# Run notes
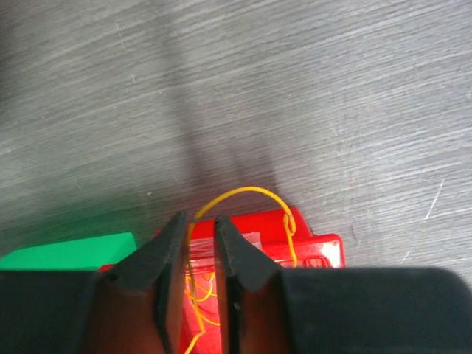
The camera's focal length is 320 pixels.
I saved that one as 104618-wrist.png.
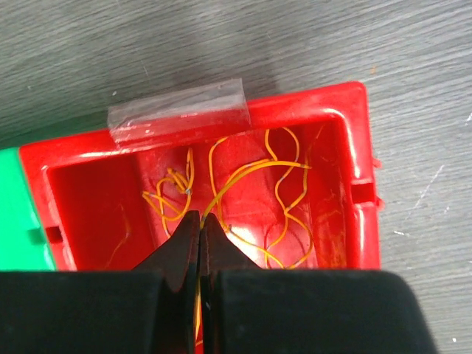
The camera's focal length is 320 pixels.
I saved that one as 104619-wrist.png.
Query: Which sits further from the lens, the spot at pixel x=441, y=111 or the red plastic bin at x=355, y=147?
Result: spot at pixel x=441, y=111
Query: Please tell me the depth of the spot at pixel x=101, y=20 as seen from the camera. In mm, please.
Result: 167
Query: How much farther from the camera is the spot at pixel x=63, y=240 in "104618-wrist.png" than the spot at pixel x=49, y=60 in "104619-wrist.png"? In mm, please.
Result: 63
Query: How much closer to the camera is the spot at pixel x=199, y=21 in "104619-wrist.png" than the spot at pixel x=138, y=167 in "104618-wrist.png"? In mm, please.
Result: 56
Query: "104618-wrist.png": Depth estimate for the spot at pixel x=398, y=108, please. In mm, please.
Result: 208
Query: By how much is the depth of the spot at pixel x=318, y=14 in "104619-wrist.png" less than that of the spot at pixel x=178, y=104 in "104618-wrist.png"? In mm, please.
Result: 47
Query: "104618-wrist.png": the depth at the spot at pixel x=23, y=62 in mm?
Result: 206
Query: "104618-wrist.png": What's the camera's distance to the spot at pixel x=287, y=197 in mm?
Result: 223
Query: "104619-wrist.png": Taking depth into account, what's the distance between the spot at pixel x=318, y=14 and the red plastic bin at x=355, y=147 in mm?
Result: 94
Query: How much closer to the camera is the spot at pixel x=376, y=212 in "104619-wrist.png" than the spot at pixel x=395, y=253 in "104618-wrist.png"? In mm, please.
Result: 120
